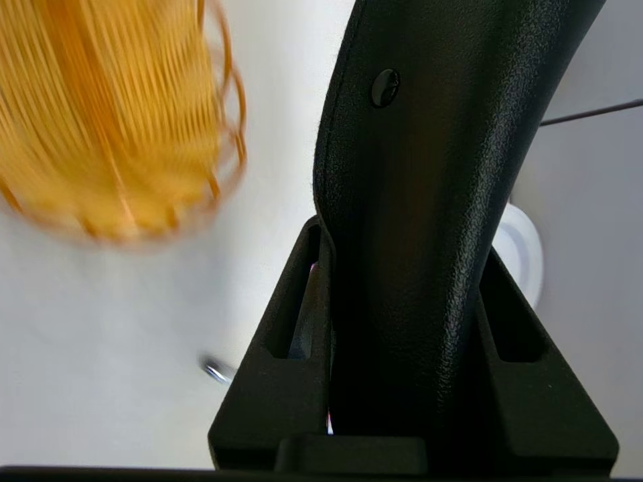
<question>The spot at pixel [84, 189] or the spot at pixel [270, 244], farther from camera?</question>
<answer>The spot at pixel [270, 244] is farther.</answer>
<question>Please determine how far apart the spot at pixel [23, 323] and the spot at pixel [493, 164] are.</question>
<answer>I get 26.4 centimeters.</answer>
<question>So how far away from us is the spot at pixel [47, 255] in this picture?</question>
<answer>24.9 centimeters, roughly.</answer>
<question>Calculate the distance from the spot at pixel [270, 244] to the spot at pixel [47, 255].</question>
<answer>I'd say 13.2 centimeters.</answer>
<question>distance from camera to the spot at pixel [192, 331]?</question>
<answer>The depth is 28.5 centimeters.</answer>
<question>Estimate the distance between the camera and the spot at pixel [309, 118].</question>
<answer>I'd say 32.3 centimeters.</answer>
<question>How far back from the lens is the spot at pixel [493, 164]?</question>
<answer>Close to 7.2 centimeters.</answer>
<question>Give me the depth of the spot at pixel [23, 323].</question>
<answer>Close to 24.4 centimeters.</answer>
